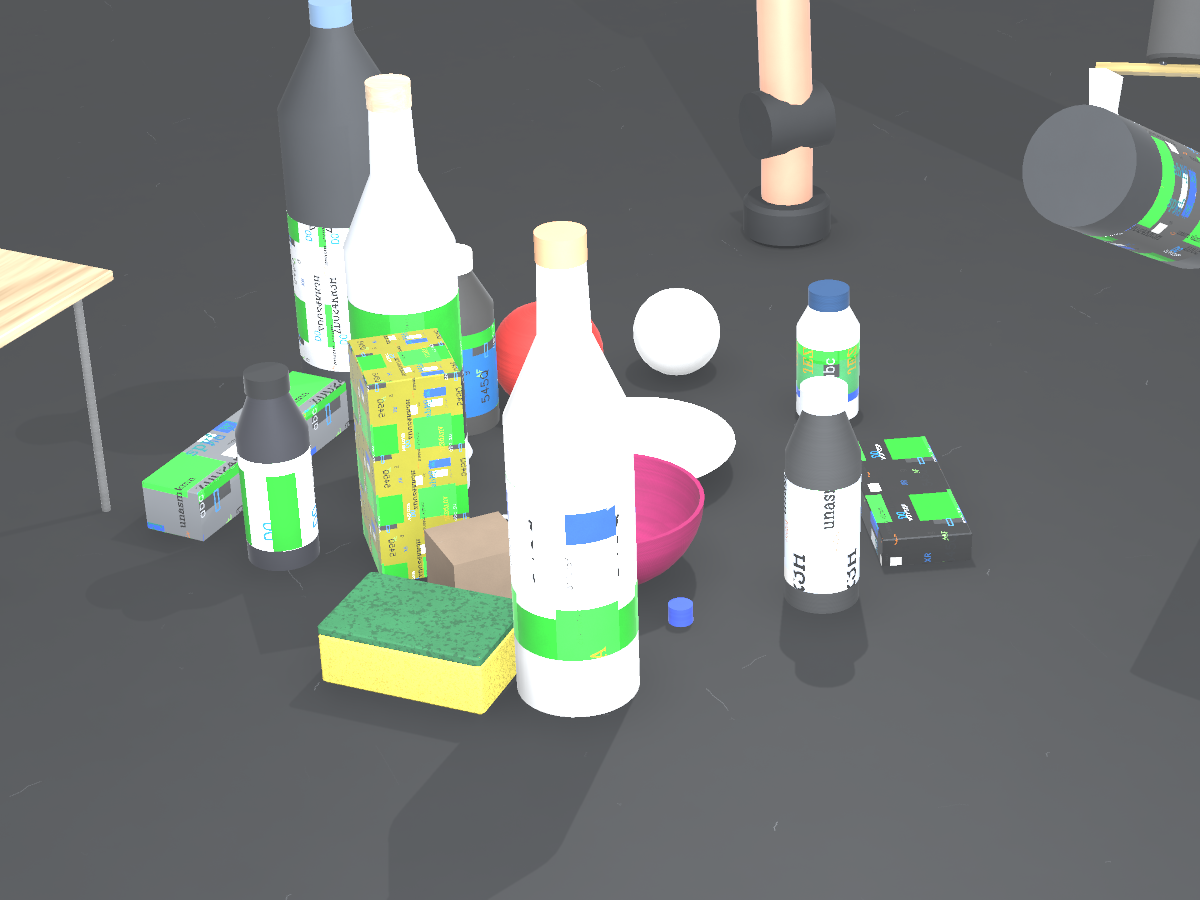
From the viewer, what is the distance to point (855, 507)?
1.58 meters

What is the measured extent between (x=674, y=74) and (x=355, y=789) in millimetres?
1261

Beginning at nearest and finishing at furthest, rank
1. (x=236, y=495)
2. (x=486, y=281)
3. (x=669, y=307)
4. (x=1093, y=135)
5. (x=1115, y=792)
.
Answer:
(x=1115, y=792) < (x=1093, y=135) < (x=236, y=495) < (x=669, y=307) < (x=486, y=281)

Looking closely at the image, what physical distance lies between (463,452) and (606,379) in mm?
219

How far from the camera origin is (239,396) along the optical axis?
6.286 ft

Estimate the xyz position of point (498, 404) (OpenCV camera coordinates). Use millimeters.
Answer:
(-76, -34, 1861)

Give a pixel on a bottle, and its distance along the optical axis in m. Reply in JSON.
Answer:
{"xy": [822, 502], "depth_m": 1.569}

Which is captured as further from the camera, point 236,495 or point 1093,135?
point 236,495

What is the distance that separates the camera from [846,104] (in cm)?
245.4

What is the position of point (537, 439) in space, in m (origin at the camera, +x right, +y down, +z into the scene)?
(-0.036, -0.006, 1.428)

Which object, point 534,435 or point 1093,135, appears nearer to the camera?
point 534,435

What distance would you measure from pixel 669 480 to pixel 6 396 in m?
0.56

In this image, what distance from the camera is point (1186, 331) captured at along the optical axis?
1.97m

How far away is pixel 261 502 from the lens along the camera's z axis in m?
1.65

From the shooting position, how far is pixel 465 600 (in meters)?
1.56

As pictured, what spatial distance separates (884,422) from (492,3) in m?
1.10

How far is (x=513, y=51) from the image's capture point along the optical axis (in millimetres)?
2629

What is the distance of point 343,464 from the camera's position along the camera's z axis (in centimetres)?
181.1

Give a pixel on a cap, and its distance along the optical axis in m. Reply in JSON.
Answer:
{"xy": [680, 612], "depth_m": 1.592}
